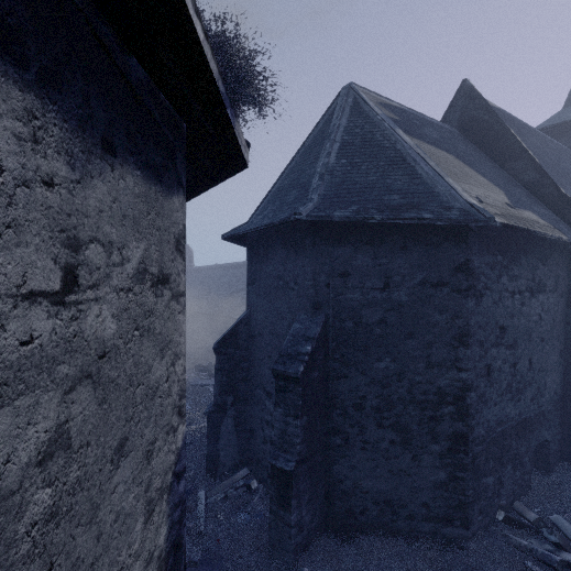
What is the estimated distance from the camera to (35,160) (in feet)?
4.84

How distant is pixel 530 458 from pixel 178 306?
36.0 feet

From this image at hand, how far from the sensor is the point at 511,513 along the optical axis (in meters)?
8.96

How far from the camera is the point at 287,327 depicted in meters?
8.72

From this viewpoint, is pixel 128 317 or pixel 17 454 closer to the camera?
pixel 17 454

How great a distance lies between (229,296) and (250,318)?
28.6 metres

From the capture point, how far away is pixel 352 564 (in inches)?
271

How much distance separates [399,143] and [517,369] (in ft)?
20.8

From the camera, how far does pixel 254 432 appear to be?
9.94 m

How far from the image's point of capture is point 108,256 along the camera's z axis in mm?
2038

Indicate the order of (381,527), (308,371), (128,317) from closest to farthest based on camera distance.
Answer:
(128,317)
(308,371)
(381,527)

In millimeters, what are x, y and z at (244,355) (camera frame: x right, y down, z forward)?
(-1200, 2028, 10062)

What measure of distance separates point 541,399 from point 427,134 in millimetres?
8158

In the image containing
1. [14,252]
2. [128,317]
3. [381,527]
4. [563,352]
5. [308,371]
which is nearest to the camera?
[14,252]

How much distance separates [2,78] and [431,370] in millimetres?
8190

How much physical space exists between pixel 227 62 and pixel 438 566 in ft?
30.0

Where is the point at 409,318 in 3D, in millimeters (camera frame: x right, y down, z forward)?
(2664, 717, 7846)

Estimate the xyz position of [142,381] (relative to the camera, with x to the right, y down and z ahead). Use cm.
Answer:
(-104, 69, 247)

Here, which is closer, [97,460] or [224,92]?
[97,460]

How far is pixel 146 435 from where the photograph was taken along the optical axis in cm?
254

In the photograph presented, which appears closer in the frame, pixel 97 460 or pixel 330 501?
pixel 97 460

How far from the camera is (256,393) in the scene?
9.85 metres

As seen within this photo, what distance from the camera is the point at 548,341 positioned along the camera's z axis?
34.4 ft
